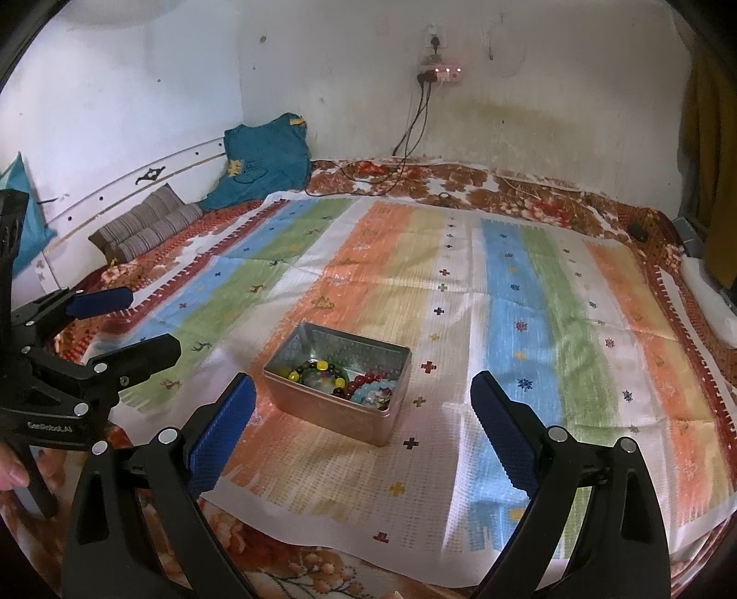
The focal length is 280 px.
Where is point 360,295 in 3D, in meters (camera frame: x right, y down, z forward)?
(-0.012, -0.011, 0.493)

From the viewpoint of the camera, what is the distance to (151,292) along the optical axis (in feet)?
1.646

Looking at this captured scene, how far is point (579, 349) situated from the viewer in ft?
1.182

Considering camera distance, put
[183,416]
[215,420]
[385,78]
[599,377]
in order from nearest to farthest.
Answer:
[215,420], [183,416], [599,377], [385,78]

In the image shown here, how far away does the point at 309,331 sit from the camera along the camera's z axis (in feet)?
1.154

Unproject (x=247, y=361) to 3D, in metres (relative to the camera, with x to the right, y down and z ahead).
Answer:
(-0.168, 0.085, 0.366)

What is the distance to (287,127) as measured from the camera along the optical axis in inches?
42.51

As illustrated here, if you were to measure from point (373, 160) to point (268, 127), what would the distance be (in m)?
0.533

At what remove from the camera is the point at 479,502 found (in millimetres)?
211

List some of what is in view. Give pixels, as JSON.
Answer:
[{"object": "red bead bracelet", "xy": [366, 380]}]

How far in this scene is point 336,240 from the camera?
0.648 m

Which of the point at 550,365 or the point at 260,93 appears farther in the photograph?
the point at 260,93

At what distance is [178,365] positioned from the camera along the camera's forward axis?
0.351 metres

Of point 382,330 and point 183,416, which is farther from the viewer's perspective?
point 382,330

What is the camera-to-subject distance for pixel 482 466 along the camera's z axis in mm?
241

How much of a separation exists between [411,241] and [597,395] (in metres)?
0.495

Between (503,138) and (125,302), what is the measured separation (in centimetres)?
117.4

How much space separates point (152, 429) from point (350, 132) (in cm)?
122.1
